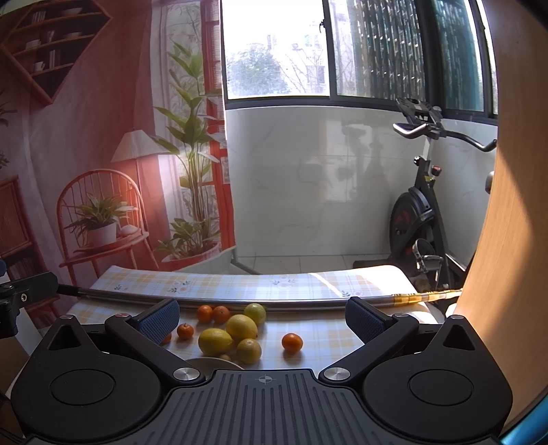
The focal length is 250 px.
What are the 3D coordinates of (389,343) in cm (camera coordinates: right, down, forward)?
(4.0, 3.3, 6.9)

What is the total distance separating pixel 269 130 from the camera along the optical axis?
4.667 feet

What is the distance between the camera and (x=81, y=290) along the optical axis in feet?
1.991

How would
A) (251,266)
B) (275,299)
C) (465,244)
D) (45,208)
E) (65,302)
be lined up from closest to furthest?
(275,299) → (45,208) → (65,302) → (465,244) → (251,266)

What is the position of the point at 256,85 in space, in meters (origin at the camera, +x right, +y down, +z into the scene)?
(-0.040, -0.985, 1.431)

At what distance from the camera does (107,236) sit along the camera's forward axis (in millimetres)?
999

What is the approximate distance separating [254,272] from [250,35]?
153.2cm

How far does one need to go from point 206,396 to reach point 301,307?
0.522m

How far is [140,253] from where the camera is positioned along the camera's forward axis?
1.135m

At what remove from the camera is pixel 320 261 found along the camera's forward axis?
169.4 centimetres

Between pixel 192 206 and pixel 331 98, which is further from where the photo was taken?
pixel 331 98

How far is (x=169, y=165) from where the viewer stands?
3.647 feet

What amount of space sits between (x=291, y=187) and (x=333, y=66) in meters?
0.855

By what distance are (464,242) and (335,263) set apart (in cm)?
86.2

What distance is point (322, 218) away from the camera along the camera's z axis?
163.9cm

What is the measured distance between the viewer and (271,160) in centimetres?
149.9

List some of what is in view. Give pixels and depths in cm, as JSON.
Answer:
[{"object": "long metal rod", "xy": [291, 303], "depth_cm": 55.1}, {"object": "exercise bike", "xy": [420, 212], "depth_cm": 109.8}, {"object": "table", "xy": [308, 284], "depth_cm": 65.7}, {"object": "smaller yellow fruit", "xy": [249, 350], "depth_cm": 42.5}, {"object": "white bowl", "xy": [214, 361], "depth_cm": 41.9}]

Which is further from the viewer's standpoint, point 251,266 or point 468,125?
point 251,266
